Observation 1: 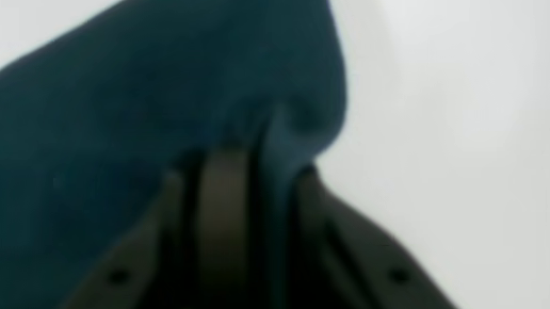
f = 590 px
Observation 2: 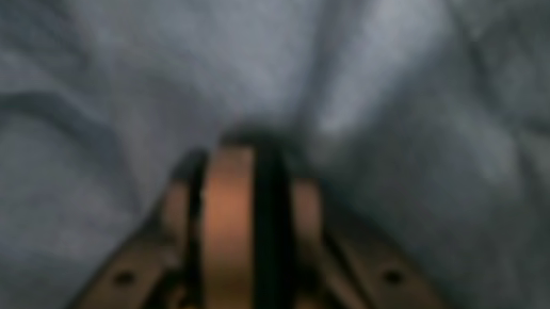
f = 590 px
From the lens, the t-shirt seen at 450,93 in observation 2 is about 110 mm away.
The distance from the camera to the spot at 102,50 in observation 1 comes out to 144 mm.
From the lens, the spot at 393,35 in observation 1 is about 137 mm away.
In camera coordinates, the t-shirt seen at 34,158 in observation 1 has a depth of 146 mm.
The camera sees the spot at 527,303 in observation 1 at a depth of 121 mm.
